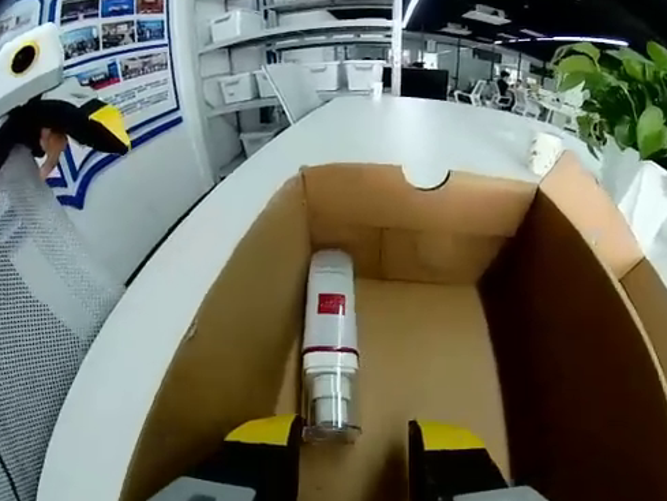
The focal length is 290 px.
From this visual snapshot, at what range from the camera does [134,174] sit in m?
1.40

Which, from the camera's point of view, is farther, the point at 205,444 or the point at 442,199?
the point at 442,199

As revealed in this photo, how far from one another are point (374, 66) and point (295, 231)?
205.7cm

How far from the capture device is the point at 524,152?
1.757 feet

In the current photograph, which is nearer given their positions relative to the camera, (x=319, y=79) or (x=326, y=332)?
(x=326, y=332)

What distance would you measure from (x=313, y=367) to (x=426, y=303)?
0.10 meters

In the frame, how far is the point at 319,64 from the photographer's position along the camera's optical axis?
1.77 m

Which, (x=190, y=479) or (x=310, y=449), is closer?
(x=190, y=479)

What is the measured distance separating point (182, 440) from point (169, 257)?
0.24 metres

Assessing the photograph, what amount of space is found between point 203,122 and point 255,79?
51.3 cm

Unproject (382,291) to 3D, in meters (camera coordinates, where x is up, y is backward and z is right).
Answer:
(-0.029, -0.203, 0.035)

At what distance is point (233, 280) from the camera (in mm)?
97

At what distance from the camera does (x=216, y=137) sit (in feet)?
7.01

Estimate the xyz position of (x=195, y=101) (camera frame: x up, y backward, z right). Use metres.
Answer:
(1.160, -1.812, -1.056)

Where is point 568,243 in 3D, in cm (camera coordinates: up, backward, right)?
(0.8, -11.3, 12.0)

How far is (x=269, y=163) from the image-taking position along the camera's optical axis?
455 mm

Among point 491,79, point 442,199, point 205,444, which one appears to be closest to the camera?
point 205,444

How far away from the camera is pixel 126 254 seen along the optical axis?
1.40m

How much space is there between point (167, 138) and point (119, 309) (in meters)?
1.88

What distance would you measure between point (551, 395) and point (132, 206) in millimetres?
1905

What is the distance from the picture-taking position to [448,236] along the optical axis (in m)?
0.18

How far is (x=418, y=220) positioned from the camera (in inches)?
7.06

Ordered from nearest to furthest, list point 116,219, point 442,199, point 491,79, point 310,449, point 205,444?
point 205,444 → point 310,449 → point 442,199 → point 116,219 → point 491,79
